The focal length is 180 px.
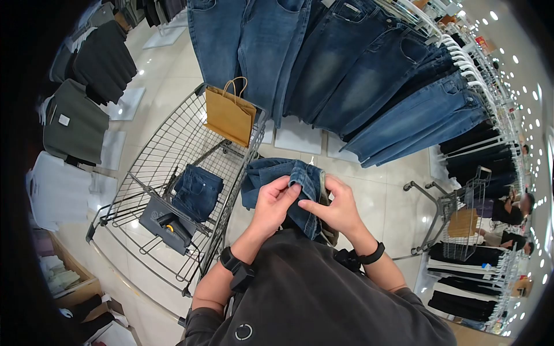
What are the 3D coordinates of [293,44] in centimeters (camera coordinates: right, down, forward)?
(-1.3, -51.1, 52.9)

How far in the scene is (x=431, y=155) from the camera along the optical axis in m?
2.163

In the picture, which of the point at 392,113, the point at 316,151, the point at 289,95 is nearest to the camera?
the point at 392,113

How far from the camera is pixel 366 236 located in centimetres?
30.9

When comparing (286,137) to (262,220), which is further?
(286,137)

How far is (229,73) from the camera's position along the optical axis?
2.120 ft

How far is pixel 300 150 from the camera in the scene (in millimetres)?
1466

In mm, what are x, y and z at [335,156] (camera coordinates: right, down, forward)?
(344, -203, 1573)

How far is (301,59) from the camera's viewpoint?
0.619 m

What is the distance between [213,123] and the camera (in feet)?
2.617

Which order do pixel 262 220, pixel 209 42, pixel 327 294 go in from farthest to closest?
pixel 209 42 > pixel 262 220 > pixel 327 294

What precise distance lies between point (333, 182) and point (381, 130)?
31.58 inches

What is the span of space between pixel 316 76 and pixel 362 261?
0.756 metres

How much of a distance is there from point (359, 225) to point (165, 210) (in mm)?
718

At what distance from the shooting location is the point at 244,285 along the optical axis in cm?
28.4

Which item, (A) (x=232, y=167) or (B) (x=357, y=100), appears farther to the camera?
(A) (x=232, y=167)

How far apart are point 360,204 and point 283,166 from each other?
142.5 cm

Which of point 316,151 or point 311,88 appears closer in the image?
point 311,88

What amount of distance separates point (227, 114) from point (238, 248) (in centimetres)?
59.1

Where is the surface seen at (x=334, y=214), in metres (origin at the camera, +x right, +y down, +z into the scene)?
(0.066, 0.061, 0.301)

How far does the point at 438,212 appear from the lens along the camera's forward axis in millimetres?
1421

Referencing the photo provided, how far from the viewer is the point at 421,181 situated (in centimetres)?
206.7

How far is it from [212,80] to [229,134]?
0.290m
